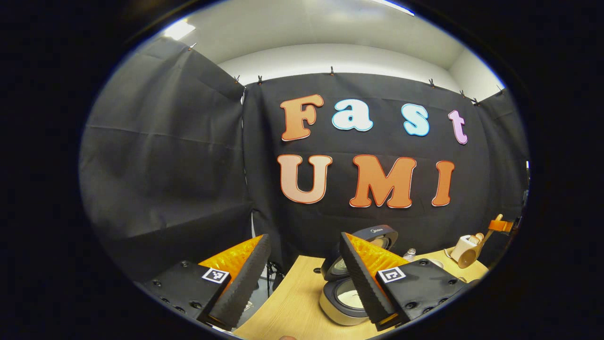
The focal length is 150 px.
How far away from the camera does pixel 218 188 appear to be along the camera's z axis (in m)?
0.695

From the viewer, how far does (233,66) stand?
0.914 meters

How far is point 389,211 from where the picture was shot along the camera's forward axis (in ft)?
2.283

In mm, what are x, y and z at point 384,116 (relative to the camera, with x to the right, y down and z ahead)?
(461, -349, 706)

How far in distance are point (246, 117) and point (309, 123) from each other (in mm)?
444

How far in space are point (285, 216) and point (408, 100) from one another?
1.145m

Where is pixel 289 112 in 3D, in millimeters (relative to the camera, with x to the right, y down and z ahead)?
(-80, -408, 853)

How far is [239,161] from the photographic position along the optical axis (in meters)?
0.882

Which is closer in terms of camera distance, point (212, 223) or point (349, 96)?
point (212, 223)

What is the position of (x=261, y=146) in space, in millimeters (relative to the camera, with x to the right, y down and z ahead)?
(-260, -176, 920)

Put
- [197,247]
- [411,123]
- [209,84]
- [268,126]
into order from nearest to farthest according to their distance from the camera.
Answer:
[197,247] < [209,84] < [411,123] < [268,126]

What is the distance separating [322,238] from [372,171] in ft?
1.745

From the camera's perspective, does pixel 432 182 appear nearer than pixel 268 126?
Yes

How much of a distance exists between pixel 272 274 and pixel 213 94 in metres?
1.609

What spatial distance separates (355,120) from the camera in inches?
29.67

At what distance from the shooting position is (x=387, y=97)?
69.6 centimetres

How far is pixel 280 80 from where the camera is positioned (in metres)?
0.869

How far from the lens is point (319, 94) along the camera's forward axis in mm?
808

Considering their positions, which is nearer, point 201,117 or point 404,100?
point 201,117

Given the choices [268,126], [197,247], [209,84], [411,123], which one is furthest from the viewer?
[268,126]

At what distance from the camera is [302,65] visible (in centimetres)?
84.9

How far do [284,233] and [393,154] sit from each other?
0.899 meters

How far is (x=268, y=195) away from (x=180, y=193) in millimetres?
558
